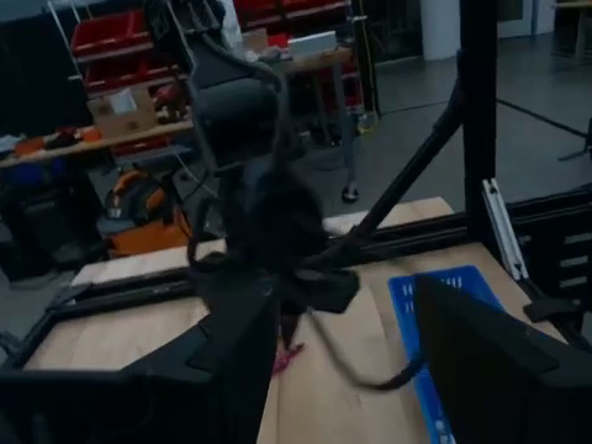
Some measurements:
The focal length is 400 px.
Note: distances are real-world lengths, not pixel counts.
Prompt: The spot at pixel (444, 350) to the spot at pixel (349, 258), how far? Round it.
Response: Around 0.57 m, point to point.

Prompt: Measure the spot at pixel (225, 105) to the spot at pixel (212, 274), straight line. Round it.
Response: Somewhere around 0.16 m.

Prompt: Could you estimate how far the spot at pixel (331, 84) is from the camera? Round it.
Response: 3.23 m from the camera.

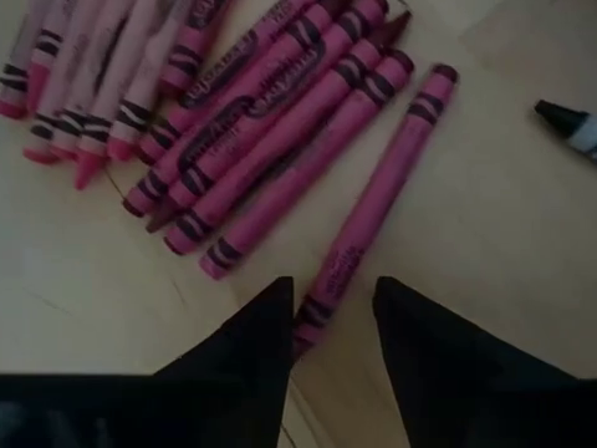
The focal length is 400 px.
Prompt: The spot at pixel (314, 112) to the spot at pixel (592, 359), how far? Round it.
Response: Around 0.09 m, point to point.

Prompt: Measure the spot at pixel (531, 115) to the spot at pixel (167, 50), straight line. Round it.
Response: Somewhere around 0.10 m.

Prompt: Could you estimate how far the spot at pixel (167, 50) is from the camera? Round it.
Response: 0.11 m from the camera.

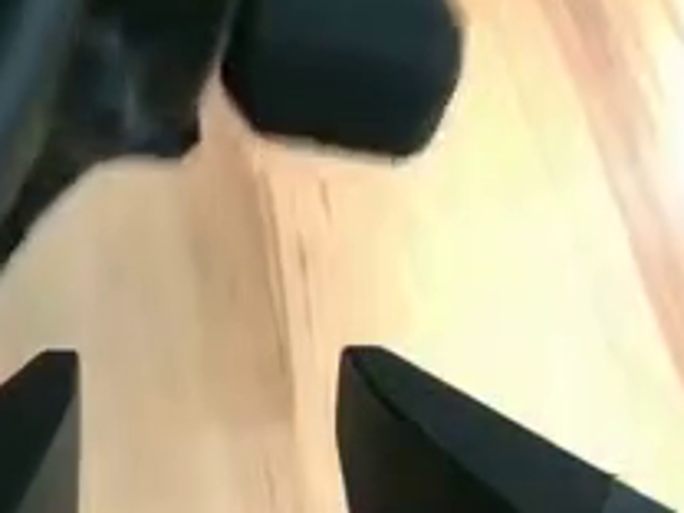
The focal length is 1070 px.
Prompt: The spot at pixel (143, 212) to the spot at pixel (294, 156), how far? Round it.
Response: Around 0.05 m, point to point.

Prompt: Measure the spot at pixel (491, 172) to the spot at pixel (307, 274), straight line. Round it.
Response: Somewhere around 0.07 m.

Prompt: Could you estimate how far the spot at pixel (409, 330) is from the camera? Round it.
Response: 0.29 m from the camera.

